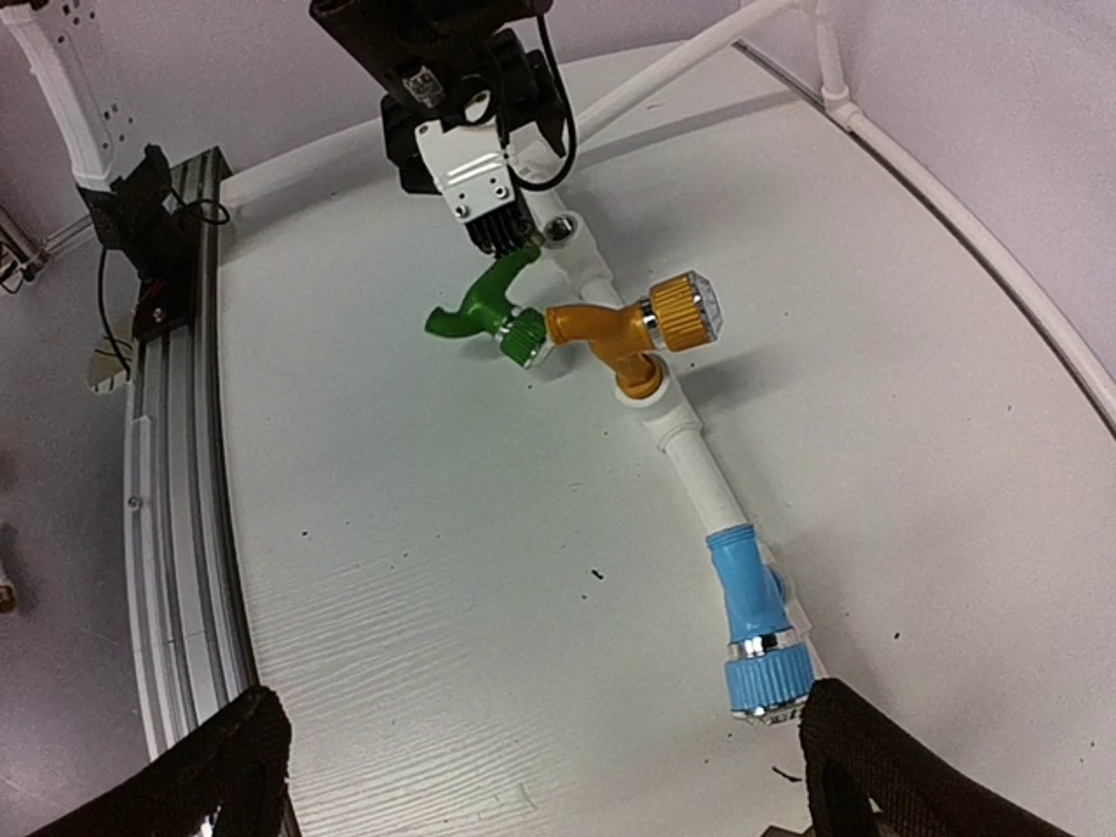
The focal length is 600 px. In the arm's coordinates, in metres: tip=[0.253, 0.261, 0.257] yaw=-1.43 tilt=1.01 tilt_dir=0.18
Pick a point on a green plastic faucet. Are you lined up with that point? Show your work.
Green plastic faucet: at (485, 313)
Spot straight below the gripper: (578, 740)
Gap right in the picture ~ -0.055 m
Gap up in the picture ~ 0.271 m
Picture right, in the arm's axes = (cos(yaw), sin(yaw)) = (cos(-1.43), sin(-1.43)) = (0.140, -0.990)
Picture up, in the arm's axes = (-sin(yaw), cos(yaw)) = (0.990, 0.140)
Move = gap right * picture right + gap up * picture up = -0.055 * (0.140, -0.990) + 0.271 * (0.990, 0.140) = (0.261, 0.092) m
New position = tip + move = (0.253, 0.261) + (0.261, 0.092) = (0.514, 0.353) m
Distance to move = sqrt(0.261**2 + 0.092**2) = 0.277 m
Lined up (within 0.02 m)? 0.277 >= 0.02, so no
